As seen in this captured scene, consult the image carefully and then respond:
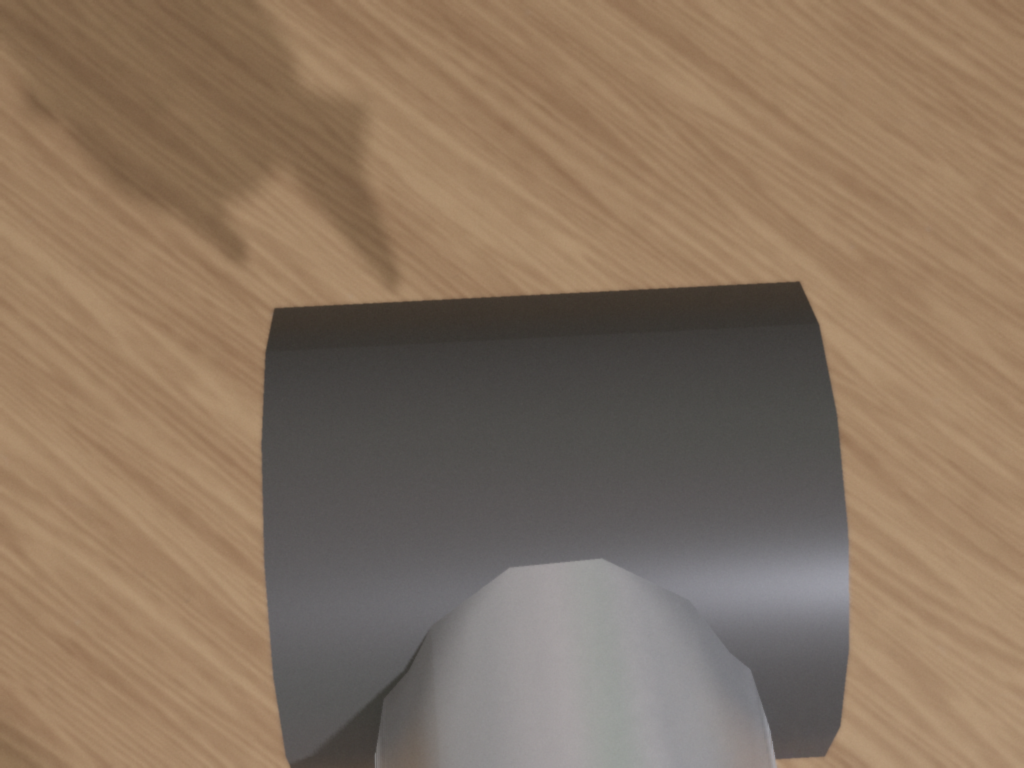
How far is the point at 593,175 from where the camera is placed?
822 millimetres

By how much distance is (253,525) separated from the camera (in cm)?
78.5

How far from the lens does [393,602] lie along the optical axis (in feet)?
0.768

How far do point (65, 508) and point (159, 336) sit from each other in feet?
0.269

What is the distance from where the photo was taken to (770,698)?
242 millimetres

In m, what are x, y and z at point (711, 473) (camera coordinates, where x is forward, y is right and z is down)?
(0.235, 0.025, 0.011)

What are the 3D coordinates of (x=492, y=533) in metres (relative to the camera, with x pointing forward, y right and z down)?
(0.233, -0.002, 0.018)

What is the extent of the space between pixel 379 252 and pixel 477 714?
59.9 centimetres

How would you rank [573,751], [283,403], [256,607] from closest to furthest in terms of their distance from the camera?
1. [573,751]
2. [283,403]
3. [256,607]

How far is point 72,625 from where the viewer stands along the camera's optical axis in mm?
775

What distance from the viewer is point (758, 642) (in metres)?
0.236

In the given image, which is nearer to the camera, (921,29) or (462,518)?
(462,518)

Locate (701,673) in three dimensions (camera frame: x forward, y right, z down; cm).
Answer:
(22.9, 2.3, 3.5)

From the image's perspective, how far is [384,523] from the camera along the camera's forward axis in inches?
9.20

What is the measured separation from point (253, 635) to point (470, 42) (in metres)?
0.275

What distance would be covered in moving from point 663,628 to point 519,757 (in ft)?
0.083

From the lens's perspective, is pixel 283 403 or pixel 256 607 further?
pixel 256 607

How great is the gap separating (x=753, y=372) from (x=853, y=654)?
554mm

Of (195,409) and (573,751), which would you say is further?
(195,409)

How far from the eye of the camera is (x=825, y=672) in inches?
9.43

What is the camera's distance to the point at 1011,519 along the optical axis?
78.6 cm

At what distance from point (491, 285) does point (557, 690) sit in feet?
1.945

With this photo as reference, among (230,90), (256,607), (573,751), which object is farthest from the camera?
(230,90)
